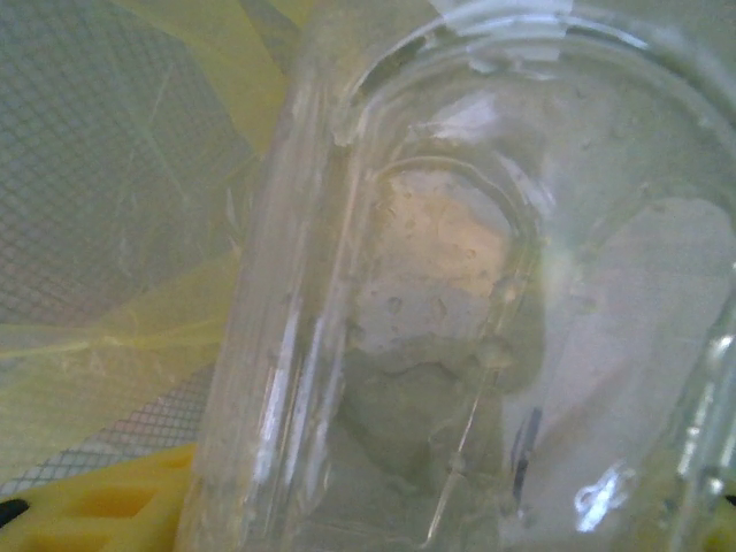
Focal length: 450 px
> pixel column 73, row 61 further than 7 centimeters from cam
yes
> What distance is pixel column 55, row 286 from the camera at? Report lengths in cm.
Depth: 11.3 centimeters.
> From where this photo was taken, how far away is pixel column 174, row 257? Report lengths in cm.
Around 15.2 centimeters.
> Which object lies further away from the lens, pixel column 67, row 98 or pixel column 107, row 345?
Pixel column 107, row 345 is further.
